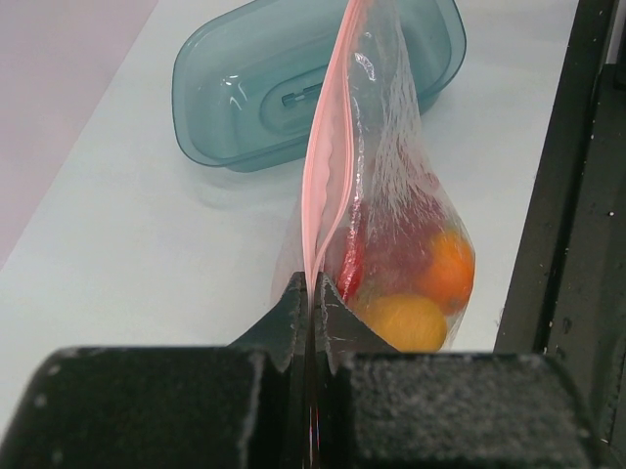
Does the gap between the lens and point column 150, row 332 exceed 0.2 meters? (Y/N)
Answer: Y.
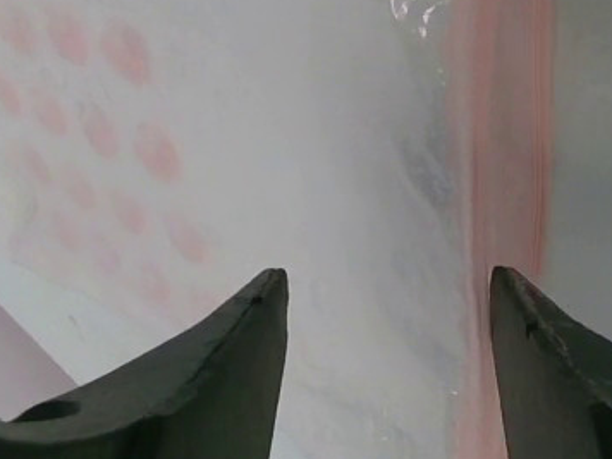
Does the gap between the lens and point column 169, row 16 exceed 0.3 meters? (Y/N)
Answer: N.
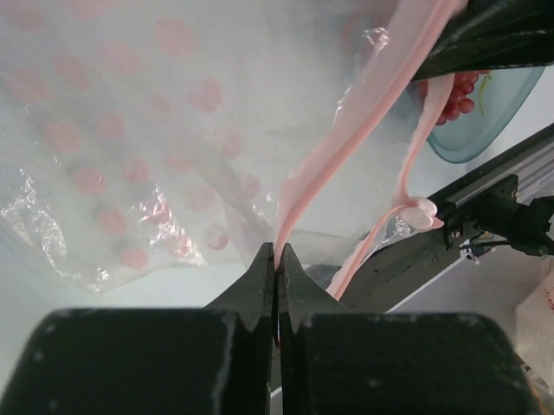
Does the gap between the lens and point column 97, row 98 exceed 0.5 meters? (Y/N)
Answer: N.
